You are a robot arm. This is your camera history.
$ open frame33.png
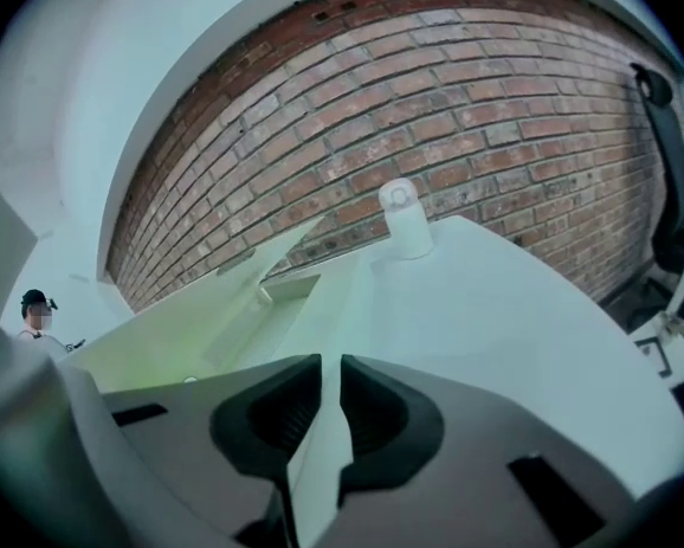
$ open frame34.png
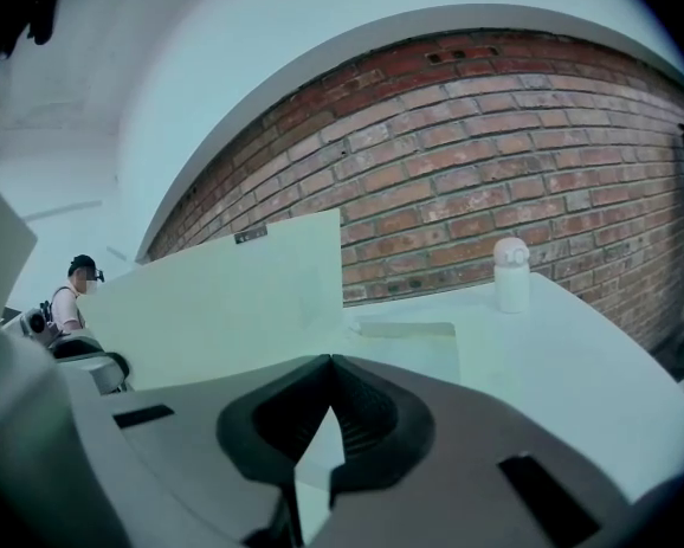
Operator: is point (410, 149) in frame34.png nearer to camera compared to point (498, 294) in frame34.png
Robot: no
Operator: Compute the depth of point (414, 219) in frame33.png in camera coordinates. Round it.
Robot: 27 cm
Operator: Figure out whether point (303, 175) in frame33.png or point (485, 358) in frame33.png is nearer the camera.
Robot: point (485, 358) in frame33.png
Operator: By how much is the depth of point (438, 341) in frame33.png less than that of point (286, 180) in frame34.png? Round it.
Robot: 35 cm
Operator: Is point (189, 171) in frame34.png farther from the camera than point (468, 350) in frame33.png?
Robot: yes
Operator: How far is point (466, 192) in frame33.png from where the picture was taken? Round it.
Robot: 37 cm
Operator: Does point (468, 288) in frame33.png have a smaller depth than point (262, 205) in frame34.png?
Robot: yes
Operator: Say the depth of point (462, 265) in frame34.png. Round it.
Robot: 42 cm
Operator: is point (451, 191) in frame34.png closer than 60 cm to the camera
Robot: yes
